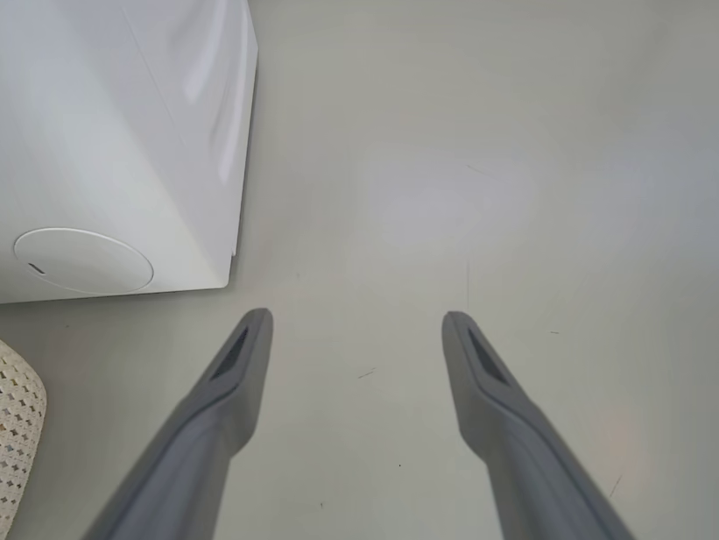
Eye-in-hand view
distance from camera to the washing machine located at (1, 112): 0.223 m
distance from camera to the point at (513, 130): 0.527 m
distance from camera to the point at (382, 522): 0.320 m
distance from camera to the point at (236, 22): 0.481 m
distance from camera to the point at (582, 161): 0.496 m
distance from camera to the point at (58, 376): 0.389 m
